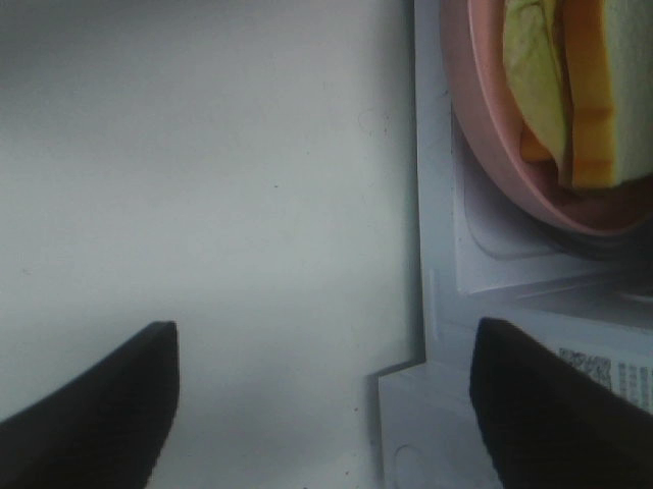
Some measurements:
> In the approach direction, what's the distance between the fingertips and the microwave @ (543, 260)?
0.167 metres
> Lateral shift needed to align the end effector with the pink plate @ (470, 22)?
right: 0.068 metres
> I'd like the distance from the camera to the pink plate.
0.231 metres
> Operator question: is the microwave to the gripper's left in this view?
no
